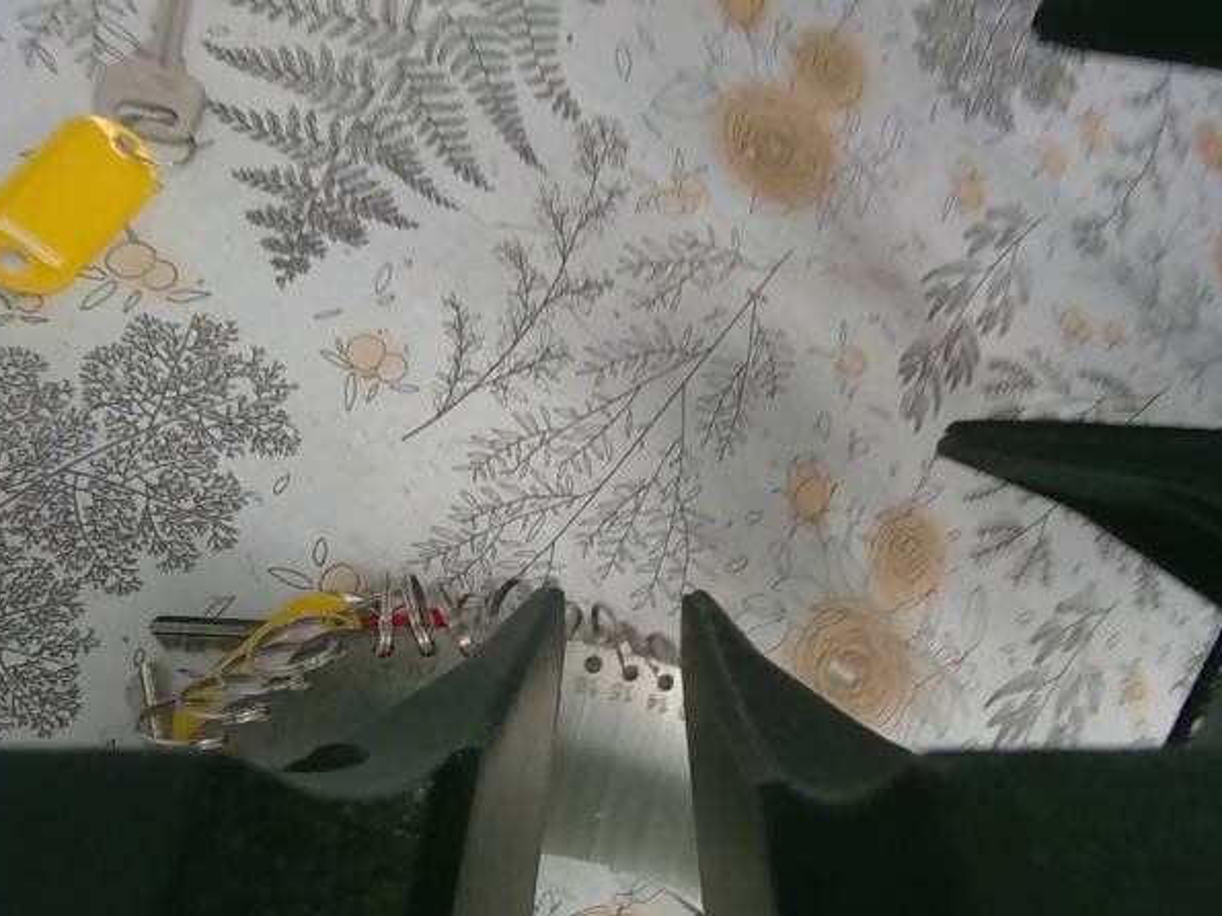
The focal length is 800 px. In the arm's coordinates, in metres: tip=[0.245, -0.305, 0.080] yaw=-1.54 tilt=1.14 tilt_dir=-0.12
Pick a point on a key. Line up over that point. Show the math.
Key: at (146, 91)
Going straight down, the gripper lands at: (540, 630)
Offset right in the image ≈ -0.109 m
Offset up in the image ≈ 0.132 m
Image right, in the arm's axes = (cos(yaw), sin(yaw)) = (cos(-1.54), sin(-1.54)) = (0.031, -1.000)
Image up, in the arm's axes = (-sin(yaw), cos(yaw)) = (1.000, 0.031)
Move = offset right × image right + offset up × image up = -0.109 × (0.031, -1.000) + 0.132 × (1.000, 0.031) = (0.129, 0.113) m
Target = tip + move = (0.245, -0.305) + (0.129, 0.113) = (0.374, -0.192) m
Length of the move = √(0.129² + 0.113²) = 0.171 m
Lined up before the move (within 0.02 m)? 0.171 ≥ 0.02, so no
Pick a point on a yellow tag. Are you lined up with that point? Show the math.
Yellow tag: at (79, 189)
Going straight down, the gripper lands at: (540, 630)
Offset right in the image ≈ -0.117 m
Offset up in the image ≈ 0.098 m
Image right, in the arm's axes = (cos(yaw), sin(yaw)) = (cos(-1.54), sin(-1.54)) = (0.031, -1.000)
Image up, in the arm's axes = (-sin(yaw), cos(yaw)) = (1.000, 0.031)
Move = offset right × image right + offset up × image up = -0.117 × (0.031, -1.000) + 0.098 × (1.000, 0.031) = (0.094, 0.120) m
Target = tip + move = (0.245, -0.305) + (0.094, 0.120) = (0.339, -0.185) m
Length of the move = √(0.094² + 0.120²) = 0.152 m
Lined up (within 0.02 m)? 0.152 ≥ 0.02, so no
